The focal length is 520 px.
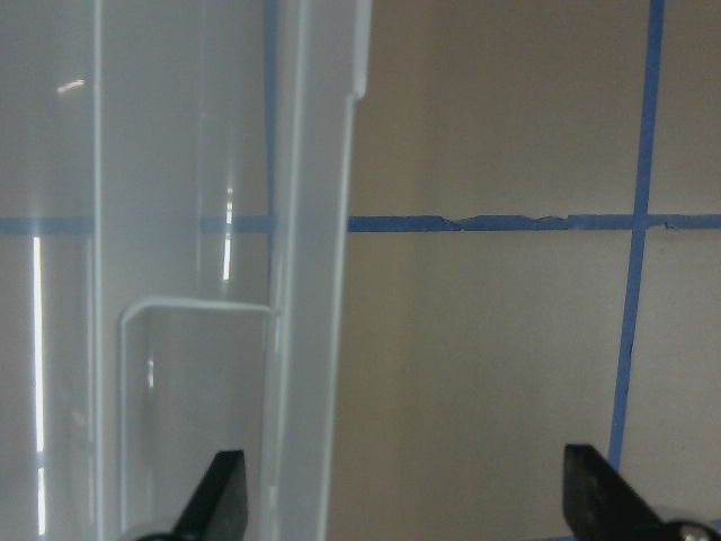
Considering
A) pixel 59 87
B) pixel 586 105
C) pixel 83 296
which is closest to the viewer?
pixel 59 87

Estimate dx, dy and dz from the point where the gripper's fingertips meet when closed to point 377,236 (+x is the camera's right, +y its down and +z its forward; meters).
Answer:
(-0.004, -0.079, 0.164)

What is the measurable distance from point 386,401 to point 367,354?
3.6 centimetres

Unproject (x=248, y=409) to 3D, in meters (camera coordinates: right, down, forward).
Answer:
(-0.076, 0.091, 0.331)

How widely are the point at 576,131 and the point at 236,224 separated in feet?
0.72

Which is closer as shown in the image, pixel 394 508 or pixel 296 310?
pixel 296 310

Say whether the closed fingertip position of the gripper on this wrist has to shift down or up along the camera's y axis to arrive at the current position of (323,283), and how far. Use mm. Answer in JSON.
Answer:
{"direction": "up", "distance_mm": 50}

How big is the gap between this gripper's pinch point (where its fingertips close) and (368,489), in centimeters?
21.6

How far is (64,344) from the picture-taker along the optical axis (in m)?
0.31

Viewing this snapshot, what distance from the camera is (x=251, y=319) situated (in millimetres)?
322

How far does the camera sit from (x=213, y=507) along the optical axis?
11.5 centimetres

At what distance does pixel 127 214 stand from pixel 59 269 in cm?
5.1

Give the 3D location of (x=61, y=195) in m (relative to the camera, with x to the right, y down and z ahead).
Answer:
(-0.172, -0.040, 0.292)

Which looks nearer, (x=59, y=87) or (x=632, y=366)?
(x=59, y=87)

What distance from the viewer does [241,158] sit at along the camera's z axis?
304 millimetres

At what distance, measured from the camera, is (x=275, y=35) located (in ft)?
0.97

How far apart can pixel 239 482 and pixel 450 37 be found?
271mm

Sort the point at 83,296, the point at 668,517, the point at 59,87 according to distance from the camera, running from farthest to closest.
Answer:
the point at 668,517
the point at 83,296
the point at 59,87

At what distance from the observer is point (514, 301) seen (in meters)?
0.34

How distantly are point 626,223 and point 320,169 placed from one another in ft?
0.68

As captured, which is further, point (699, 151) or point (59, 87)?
point (699, 151)

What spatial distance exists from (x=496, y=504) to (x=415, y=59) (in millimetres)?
306

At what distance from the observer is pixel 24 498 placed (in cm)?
31.9

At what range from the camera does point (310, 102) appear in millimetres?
304

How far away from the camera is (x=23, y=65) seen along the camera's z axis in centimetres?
27.8

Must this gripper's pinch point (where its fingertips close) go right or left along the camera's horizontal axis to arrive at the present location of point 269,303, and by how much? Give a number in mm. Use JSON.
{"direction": "left", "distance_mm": 71}

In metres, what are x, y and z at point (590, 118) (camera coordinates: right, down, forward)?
(0.142, -0.094, 0.330)
